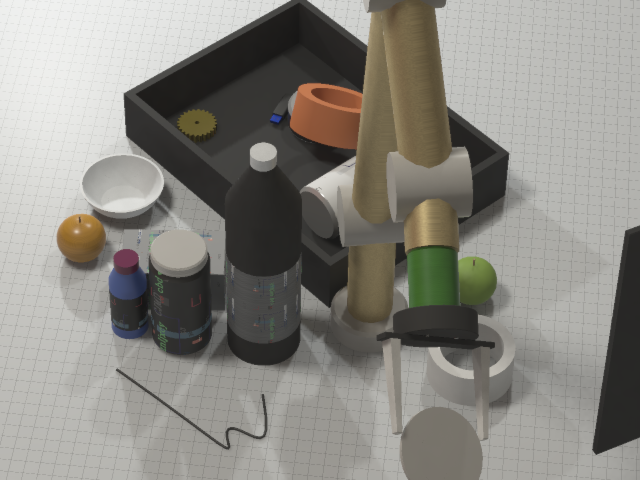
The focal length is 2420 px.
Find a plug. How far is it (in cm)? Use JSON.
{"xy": [281, 110], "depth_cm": 317.7}
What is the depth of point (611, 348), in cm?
248.7
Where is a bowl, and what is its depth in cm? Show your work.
Location: (122, 185)
Endpoints: (80, 186), (162, 186)
Size in the image = 162 - 80 = 82 px
Physical size ≈ 10.3 cm
Depth = focal length × physical size / size in the image = 2420 × 10.3 / 82 = 304.0 cm
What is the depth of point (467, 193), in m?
2.412
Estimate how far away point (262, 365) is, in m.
2.887
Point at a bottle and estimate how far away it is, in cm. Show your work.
Location: (128, 296)
Endpoints: (109, 295), (146, 292)
Size in the image = √((146 - 109)² + (295 - 292)²) = 37 px
Physical size ≈ 4.4 cm
Depth = focal length × physical size / size in the image = 2420 × 4.4 / 37 = 287.8 cm
